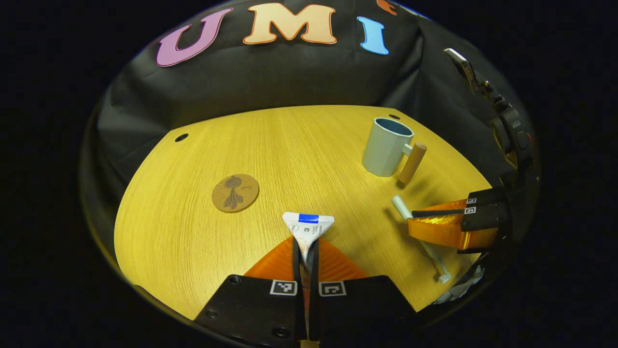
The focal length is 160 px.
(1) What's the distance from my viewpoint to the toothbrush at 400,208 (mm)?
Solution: 161 millimeters.
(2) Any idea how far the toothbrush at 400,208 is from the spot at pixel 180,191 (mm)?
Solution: 366 millimeters.
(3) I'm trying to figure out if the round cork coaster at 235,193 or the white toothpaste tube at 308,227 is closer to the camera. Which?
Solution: The white toothpaste tube.
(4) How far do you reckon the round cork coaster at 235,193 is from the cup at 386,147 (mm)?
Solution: 257 millimeters.
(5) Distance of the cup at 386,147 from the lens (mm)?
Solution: 220 millimeters.
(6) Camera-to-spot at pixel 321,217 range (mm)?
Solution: 140 millimeters.
